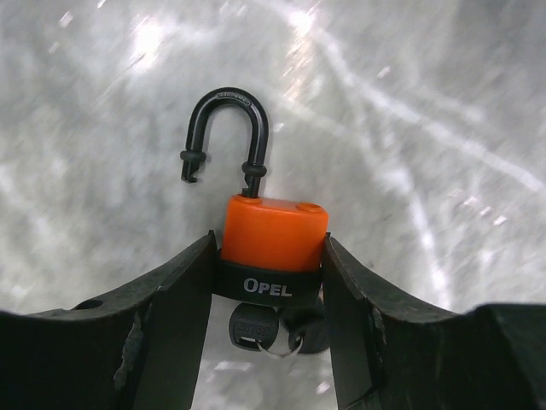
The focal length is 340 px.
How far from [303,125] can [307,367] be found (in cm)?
12.7

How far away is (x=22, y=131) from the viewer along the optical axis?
0.134 m

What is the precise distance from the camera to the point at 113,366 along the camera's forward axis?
0.194ft

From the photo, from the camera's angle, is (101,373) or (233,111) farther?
(233,111)

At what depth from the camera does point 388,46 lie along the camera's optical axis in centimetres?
13.8

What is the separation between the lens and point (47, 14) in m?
0.124

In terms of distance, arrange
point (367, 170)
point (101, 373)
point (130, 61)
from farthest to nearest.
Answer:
1. point (367, 170)
2. point (130, 61)
3. point (101, 373)

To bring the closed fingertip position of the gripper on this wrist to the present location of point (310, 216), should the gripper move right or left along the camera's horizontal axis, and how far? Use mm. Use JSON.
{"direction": "right", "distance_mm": 18}

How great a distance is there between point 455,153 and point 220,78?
0.362 ft

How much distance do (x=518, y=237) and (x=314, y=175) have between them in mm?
112

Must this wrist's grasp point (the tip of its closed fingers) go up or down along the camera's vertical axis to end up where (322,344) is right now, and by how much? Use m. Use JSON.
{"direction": "down", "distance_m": 0.053}

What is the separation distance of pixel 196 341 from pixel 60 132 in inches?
3.93

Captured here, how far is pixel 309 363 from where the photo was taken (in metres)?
0.179

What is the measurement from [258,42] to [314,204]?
0.232 feet

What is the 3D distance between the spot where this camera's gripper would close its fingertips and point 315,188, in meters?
0.033

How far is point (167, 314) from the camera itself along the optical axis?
0.083m

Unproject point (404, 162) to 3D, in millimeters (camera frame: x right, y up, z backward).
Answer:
(57, 18, -152)

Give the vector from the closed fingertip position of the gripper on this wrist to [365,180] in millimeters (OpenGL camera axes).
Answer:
(45, 29, -4)

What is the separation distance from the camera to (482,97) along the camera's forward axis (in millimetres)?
147

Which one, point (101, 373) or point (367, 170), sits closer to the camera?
point (101, 373)

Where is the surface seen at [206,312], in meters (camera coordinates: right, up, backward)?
(-0.027, -0.040, -0.123)

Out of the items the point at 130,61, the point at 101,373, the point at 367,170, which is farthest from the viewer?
the point at 367,170

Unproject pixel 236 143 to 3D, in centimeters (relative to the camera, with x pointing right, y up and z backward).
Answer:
(-1.8, 2.6, -14.3)

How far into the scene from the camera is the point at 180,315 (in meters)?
0.093

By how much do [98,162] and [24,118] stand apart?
1.26 inches

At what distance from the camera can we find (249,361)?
17.5 cm

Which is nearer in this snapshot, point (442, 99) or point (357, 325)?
point (357, 325)
